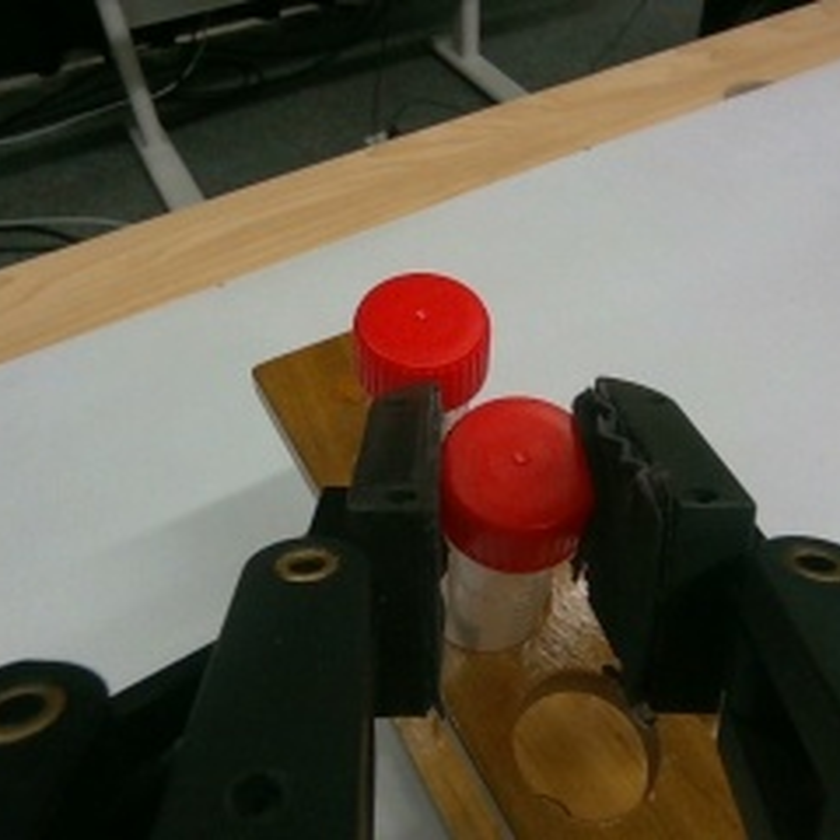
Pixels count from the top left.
Q1. I'd like to know the width of the red-capped tube at (425,334).
A1. 0.017 metres

Q2. camera to the red-capped tube at (425,334) distance pls
A2. 0.100 metres

